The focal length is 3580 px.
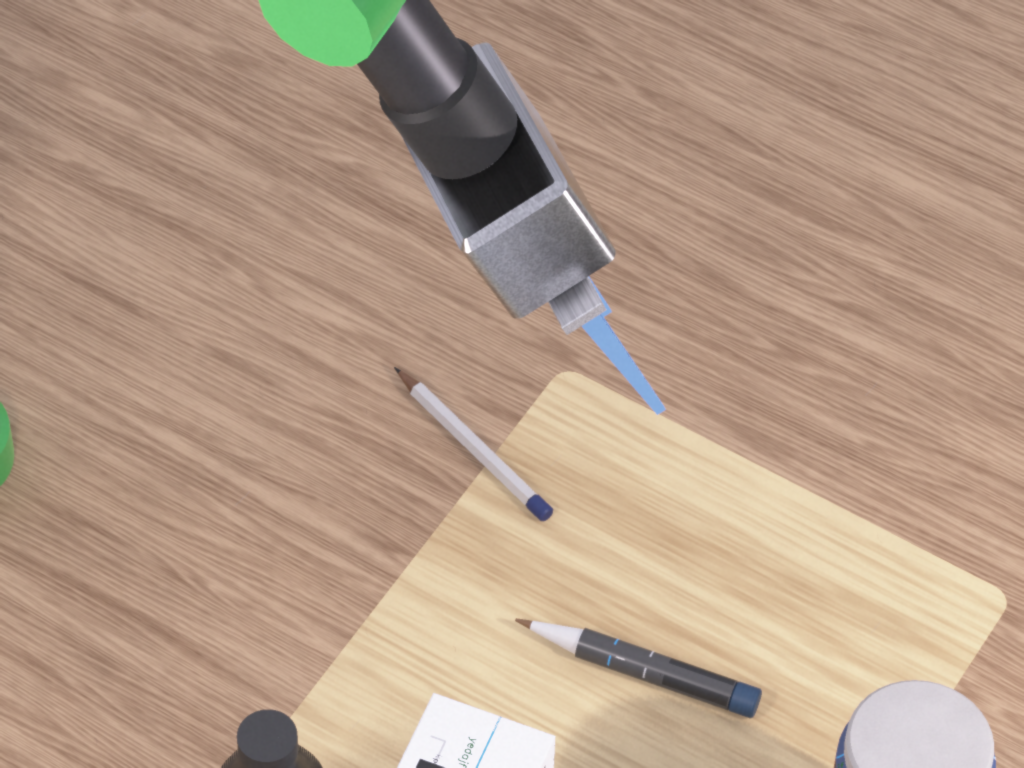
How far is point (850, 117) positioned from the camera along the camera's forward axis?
7.316 feet

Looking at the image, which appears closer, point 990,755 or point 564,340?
point 990,755

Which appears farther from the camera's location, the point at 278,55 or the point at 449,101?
the point at 278,55

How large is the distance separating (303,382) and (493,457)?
12.7 centimetres

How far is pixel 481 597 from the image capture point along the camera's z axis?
2016mm

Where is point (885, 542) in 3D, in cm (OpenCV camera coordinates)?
(21.3, 9.0, 204.2)

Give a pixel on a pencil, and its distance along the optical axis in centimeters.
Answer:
(477, 447), 206.5 centimeters

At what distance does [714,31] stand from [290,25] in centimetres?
85.2

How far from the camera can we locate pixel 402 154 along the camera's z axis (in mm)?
2206

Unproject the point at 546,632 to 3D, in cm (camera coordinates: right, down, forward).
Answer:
(1.9, 13.8, 198.9)

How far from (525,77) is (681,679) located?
0.458m

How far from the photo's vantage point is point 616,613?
2.011 metres

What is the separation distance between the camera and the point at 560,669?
1989 millimetres

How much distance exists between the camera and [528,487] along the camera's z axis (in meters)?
2.049

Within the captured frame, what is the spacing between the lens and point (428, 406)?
2084mm

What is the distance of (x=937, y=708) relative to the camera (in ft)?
5.956

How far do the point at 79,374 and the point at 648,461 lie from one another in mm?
338

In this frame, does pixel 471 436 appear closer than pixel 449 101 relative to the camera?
No
